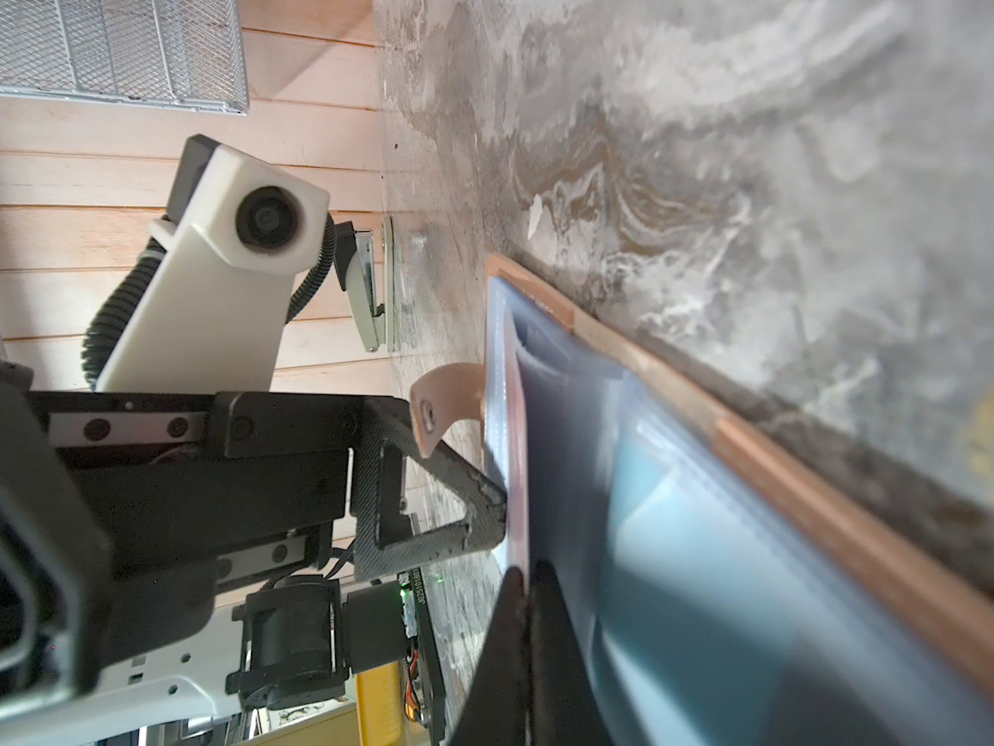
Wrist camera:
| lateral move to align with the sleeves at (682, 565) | right 2.4 centimeters |
